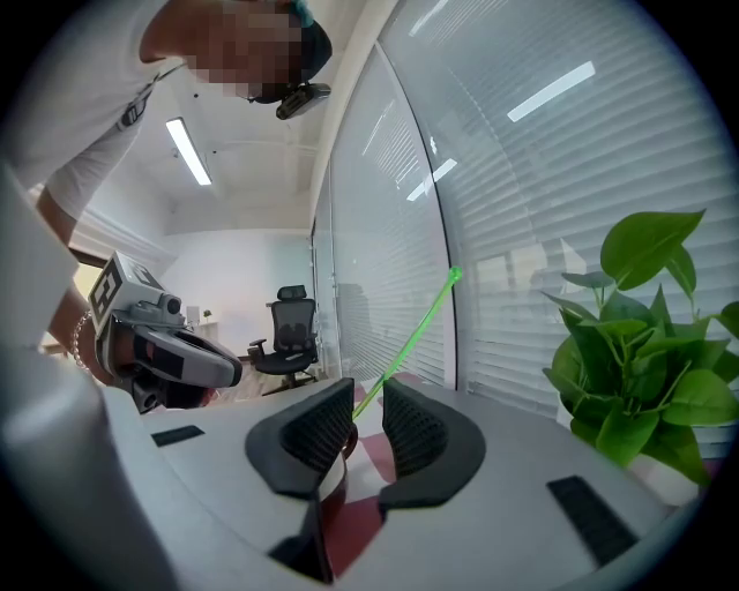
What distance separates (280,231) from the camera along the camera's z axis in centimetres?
312.2

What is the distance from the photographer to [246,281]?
2760 millimetres

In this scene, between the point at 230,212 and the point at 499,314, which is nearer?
the point at 499,314

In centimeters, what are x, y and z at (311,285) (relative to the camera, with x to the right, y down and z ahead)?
(-111.4, -11.0, 323.6)

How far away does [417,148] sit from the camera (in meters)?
0.391

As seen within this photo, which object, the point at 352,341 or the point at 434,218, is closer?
the point at 434,218

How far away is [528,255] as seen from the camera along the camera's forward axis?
8.06 inches

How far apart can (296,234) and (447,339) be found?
3.547m

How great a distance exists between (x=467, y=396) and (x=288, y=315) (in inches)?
76.65

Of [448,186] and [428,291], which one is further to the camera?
[428,291]

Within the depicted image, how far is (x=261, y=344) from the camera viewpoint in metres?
1.566

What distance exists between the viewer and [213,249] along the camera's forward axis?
8.372 feet

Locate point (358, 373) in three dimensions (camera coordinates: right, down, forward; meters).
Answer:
(-0.064, 0.481, 0.964)

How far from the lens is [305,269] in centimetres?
323.0

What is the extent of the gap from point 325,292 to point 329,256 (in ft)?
1.443

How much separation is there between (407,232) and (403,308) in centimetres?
23.2

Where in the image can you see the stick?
[410, 341]

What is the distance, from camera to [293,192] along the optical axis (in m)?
3.296
